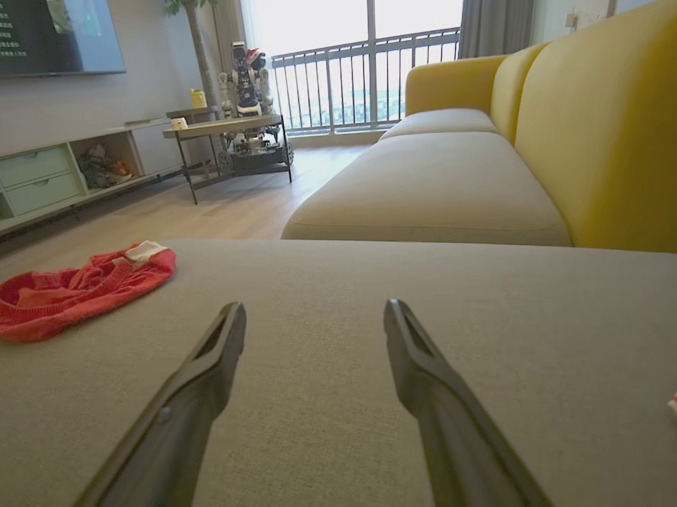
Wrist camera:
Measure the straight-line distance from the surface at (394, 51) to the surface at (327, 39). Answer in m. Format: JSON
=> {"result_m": 0.75}
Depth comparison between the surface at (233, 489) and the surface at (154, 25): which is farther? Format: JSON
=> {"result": "surface at (154, 25)"}
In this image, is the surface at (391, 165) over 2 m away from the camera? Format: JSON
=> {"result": false}
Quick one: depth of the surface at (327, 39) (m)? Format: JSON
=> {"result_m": 3.96}
